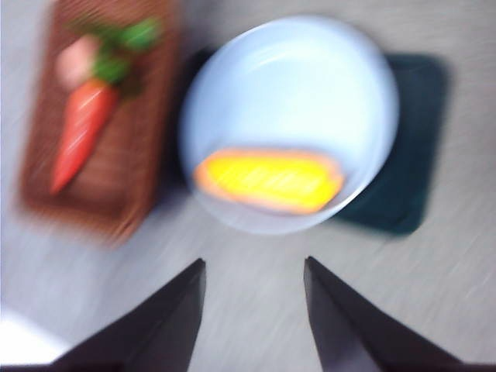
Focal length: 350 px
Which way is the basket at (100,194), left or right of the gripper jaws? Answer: left
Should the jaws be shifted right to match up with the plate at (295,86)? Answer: Yes
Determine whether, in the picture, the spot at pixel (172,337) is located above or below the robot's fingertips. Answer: Below
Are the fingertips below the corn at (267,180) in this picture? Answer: Yes
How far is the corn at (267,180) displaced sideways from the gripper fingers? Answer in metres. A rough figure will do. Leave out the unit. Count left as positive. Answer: -0.01
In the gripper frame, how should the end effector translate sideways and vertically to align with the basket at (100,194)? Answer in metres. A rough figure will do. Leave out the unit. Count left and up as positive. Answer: [0.19, -0.09]
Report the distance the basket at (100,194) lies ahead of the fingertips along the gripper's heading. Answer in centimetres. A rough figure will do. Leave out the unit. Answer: 29
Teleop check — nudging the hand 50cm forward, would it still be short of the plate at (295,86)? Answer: No
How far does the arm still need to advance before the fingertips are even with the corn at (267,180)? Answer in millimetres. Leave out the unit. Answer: 182
